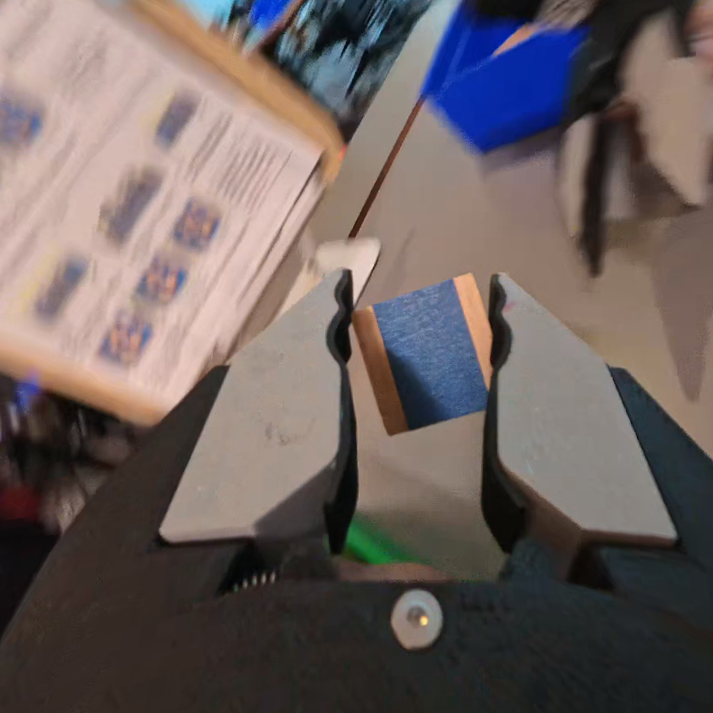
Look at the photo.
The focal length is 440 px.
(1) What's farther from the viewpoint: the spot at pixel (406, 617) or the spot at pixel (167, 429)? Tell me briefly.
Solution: The spot at pixel (167, 429), by depth.
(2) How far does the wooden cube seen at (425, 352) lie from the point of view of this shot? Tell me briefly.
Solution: Depth: 0.124 m.
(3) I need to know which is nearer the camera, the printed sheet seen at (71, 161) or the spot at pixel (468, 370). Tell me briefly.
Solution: Going with the spot at pixel (468, 370).
